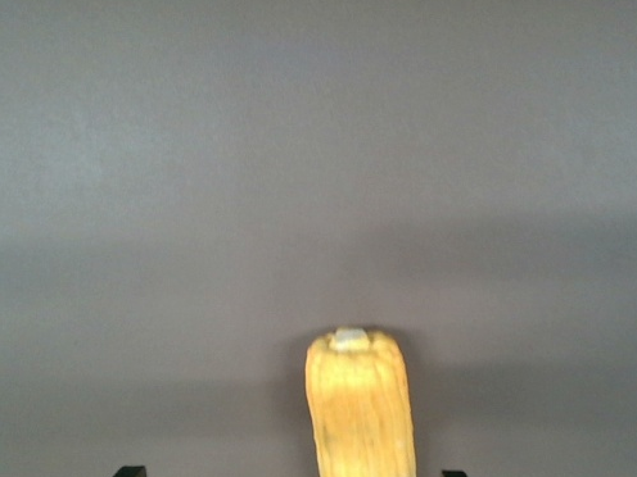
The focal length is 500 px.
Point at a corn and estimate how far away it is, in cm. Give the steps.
Location: (355, 368)
Edge pixels: (321, 472), (414, 461)
Size in the image = √((414 - 321)² + (472 - 461)²) = 94 px
Real size ≈ 4.7 cm
Depth = focal length × real size / size in the image = 500 × 4.7 / 94 = 25.0 cm
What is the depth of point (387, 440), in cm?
23.7
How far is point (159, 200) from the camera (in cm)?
25.9
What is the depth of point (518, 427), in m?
0.275
